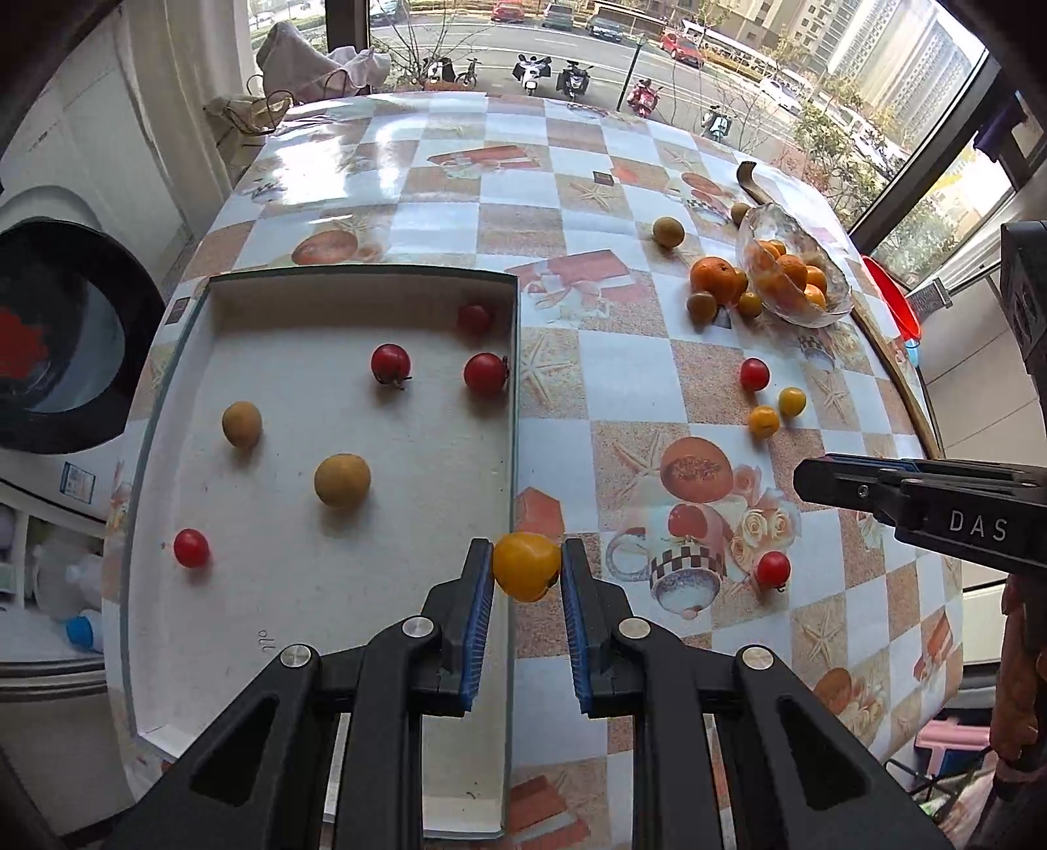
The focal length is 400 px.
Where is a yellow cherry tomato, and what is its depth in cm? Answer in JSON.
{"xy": [525, 561], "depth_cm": 11.3}
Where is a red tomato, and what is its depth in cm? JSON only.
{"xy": [190, 544], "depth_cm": 15.1}
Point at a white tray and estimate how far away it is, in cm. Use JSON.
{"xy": [285, 340], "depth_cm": 21.5}
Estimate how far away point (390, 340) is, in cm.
22.5
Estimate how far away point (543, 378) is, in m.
0.236
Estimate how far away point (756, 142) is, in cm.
215.5
